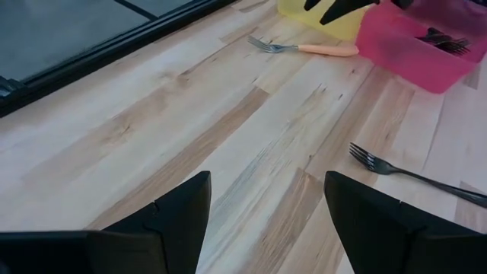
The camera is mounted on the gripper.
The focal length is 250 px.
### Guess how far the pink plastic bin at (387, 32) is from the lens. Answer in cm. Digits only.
40.1

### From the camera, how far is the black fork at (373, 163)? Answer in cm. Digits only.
30.7

